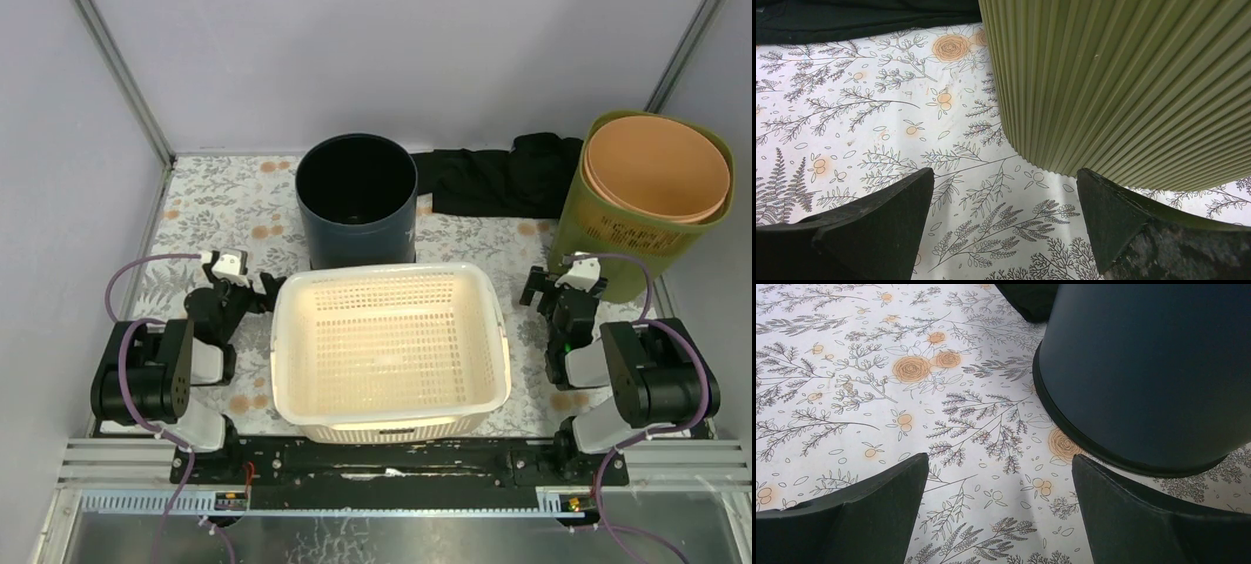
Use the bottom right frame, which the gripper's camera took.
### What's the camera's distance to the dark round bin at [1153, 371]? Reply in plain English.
From the viewpoint of this photo, the dark round bin at [1153, 371] is 15.7cm away.

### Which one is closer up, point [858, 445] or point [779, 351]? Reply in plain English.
When point [858, 445] and point [779, 351] are compared by distance to the camera, the closer is point [858, 445].

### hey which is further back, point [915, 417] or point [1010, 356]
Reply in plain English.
Depth comparison of point [915, 417] and point [1010, 356]: the farther is point [1010, 356].

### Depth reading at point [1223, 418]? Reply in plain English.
The scene depth at point [1223, 418] is 16.2cm.

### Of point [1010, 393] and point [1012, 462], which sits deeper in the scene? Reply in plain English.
In this photo, of point [1010, 393] and point [1012, 462], the more distant one is point [1010, 393].

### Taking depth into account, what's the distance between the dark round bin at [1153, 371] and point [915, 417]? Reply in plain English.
Point [915, 417] lies at a distance from the dark round bin at [1153, 371] of about 19.9cm.

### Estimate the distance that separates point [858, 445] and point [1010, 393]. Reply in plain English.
Point [858, 445] and point [1010, 393] sit about 15.2cm from each other.

